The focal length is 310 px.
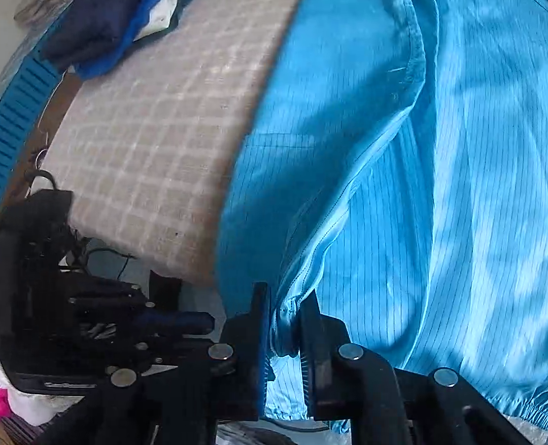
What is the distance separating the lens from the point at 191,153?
0.330 metres

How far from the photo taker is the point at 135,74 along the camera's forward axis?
44.5 centimetres

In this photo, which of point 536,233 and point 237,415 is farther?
point 536,233

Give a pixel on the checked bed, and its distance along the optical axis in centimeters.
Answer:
[154,141], 36.1 centimeters

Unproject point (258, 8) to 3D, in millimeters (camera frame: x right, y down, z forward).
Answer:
(-25, -318, 385)

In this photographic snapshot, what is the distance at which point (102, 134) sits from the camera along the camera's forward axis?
1.394 feet

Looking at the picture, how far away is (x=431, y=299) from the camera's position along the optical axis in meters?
0.199

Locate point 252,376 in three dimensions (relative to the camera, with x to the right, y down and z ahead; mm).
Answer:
(-6, 39, 72)

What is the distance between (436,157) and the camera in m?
0.224

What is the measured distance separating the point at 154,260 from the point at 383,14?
37.1 cm

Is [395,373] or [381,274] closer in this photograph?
[395,373]

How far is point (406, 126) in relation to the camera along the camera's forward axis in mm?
237

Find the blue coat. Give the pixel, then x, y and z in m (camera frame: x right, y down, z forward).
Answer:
(453, 141), at (0.151, -0.066, 0.224)

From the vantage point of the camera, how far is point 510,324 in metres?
0.170

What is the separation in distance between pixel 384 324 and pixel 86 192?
41.4 centimetres

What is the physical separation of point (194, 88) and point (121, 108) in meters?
0.151

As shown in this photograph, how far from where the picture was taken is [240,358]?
0.078 m

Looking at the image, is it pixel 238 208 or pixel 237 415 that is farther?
pixel 238 208

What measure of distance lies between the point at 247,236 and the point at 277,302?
13.3 cm
